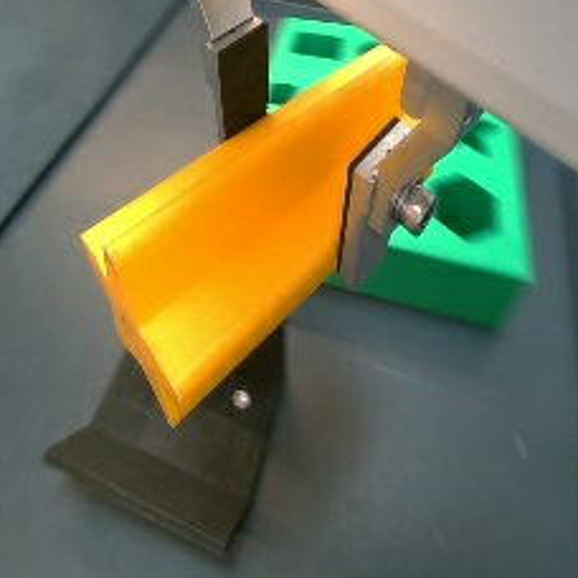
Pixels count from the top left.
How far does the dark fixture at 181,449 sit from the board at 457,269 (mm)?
215

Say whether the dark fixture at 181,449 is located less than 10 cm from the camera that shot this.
nope

